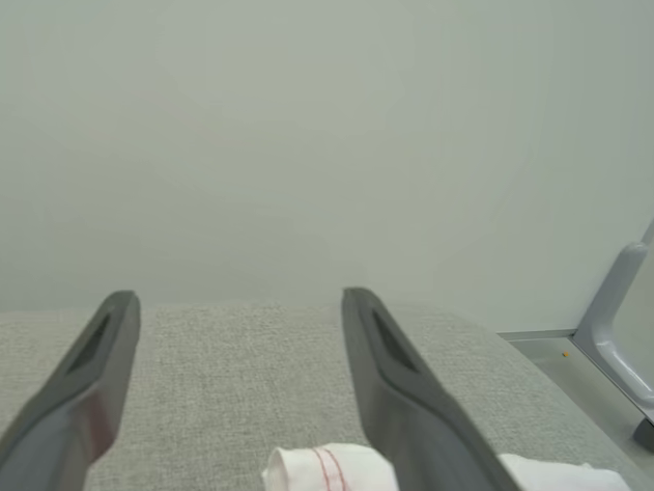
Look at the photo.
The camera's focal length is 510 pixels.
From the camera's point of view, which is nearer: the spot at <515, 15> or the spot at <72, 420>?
The spot at <72, 420>.
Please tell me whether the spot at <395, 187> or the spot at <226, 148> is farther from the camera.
The spot at <395, 187>.
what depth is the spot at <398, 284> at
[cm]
66.0 cm.
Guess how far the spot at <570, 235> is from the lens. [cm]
70.5 cm.
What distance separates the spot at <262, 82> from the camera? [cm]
48.7 cm.
